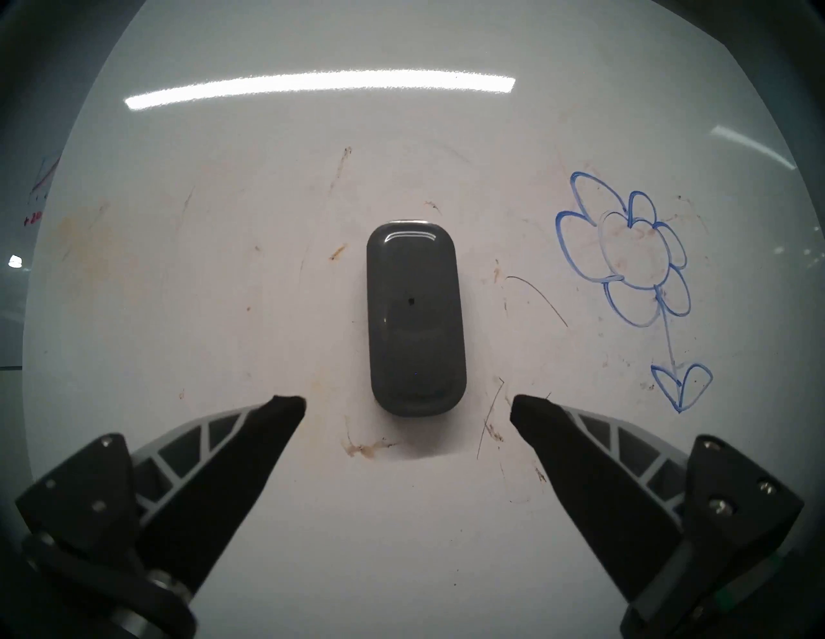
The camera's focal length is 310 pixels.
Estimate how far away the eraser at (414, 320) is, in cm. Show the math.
Physical size ≈ 12.8 cm
Opposite edges: (408, 221), (421, 417)
Size in the image = sqrt((421 - 408)^2 + (417 - 221)^2) = 196 px
Depth = focal length * physical size / size in the image = 310 * 12.8 / 196 = 20.2 cm
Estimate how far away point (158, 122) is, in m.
0.22
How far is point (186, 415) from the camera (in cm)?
18.6
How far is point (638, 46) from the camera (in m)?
0.34
